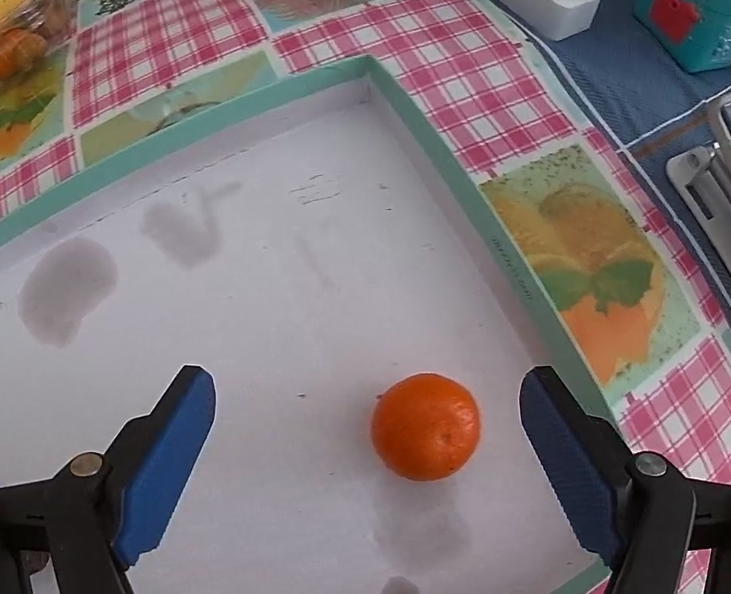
What's the depth of point (564, 285) in this frame in m?
0.184
how far away is point (564, 285) from point (386, 101)
Measure in m.
0.114
Distance from camera: which is greater, point (239, 463) or point (359, 11)?
point (359, 11)
What depth would a depth sensor at the camera report for point (157, 182) in m?
0.193
how much further is point (155, 250) than point (442, 510) from the cam
Measure in m.
0.033
Estimate how far from the lens point (386, 101) is. Measure in m.
0.194
